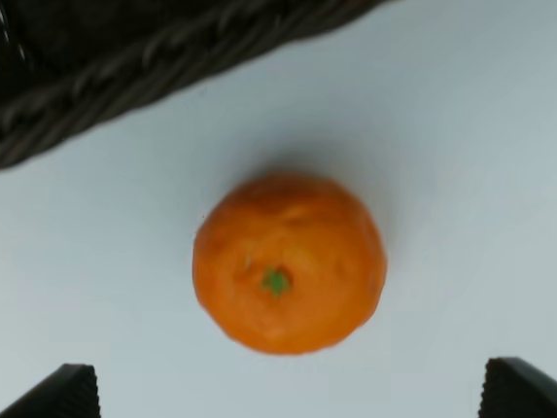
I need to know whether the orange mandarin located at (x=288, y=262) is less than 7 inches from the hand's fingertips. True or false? True.
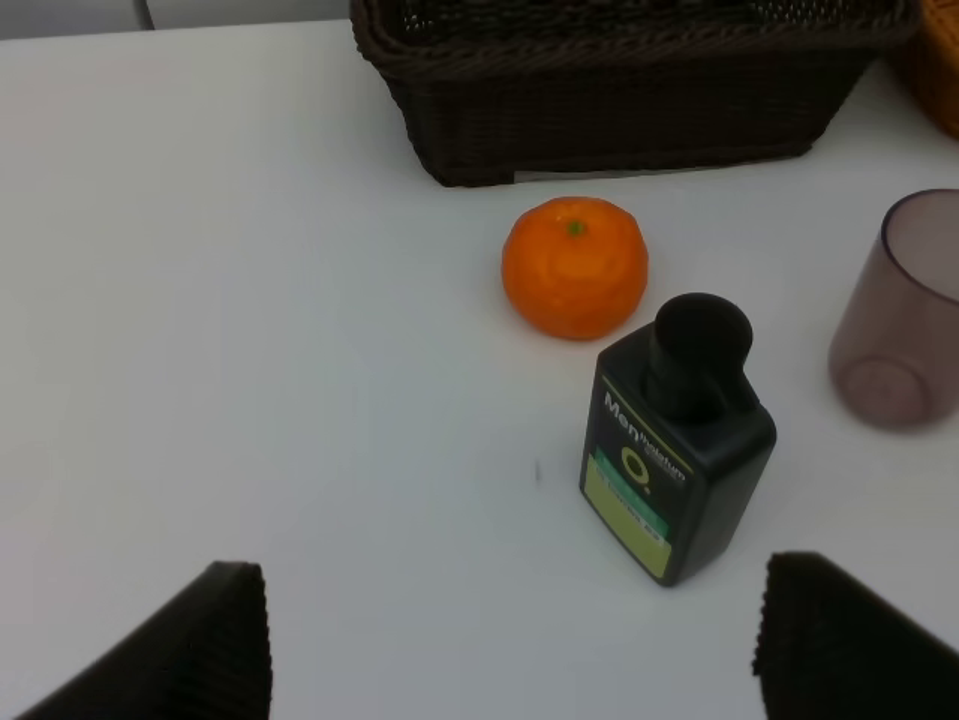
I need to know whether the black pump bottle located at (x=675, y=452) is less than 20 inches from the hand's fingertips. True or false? True.
